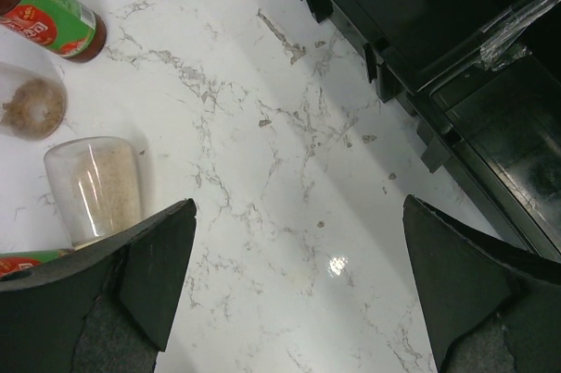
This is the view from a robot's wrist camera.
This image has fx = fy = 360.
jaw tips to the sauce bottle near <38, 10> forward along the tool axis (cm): 19.1
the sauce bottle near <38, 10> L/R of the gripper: left
